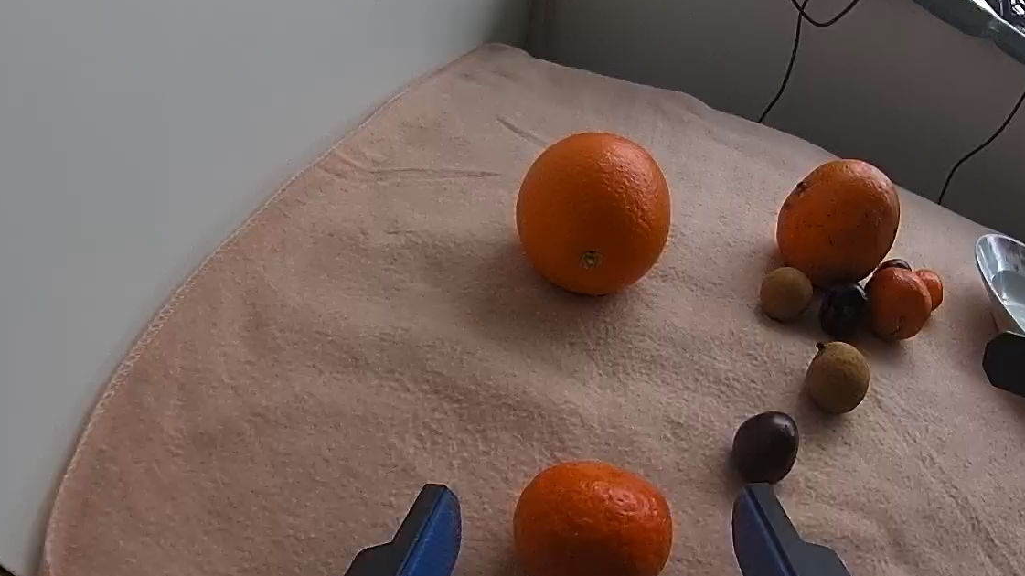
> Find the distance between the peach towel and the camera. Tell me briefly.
Close to 186 mm.
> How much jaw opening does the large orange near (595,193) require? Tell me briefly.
Best guess: 59 mm.
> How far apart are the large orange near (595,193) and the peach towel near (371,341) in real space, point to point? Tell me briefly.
I'd say 95 mm.
